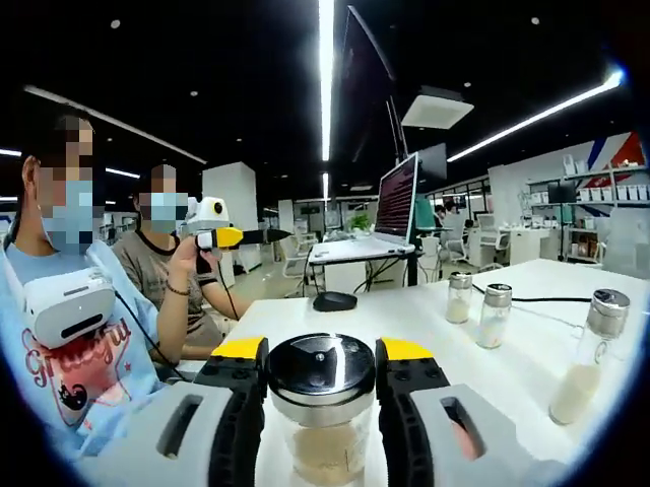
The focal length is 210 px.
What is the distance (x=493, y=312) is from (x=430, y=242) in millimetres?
1893

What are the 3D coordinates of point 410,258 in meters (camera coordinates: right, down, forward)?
(0.290, 0.051, 0.666)

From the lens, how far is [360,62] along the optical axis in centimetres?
45.0

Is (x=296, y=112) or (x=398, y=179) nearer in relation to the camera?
(x=398, y=179)

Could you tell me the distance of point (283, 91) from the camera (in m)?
2.199

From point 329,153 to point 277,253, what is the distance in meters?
2.688

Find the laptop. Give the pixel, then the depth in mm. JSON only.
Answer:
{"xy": [396, 198], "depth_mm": 606}

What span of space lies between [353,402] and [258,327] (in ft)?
1.178

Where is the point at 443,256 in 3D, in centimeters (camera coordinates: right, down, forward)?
(141.0, 15.9, 223.2)

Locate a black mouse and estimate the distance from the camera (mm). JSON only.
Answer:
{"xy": [333, 301], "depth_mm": 459}

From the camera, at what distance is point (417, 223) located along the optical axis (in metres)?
1.721

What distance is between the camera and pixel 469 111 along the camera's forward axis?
2.051 metres

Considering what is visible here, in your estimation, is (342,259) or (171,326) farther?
(342,259)

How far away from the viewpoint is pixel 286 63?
1.661 metres

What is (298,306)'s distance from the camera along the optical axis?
1.640 feet

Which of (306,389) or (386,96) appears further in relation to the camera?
(386,96)

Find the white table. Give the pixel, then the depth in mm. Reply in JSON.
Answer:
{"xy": [406, 315], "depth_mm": 393}

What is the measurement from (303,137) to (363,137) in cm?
337.9

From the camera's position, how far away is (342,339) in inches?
4.28

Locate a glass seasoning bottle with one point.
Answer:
(323, 406)

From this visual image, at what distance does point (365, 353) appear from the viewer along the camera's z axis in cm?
9.5
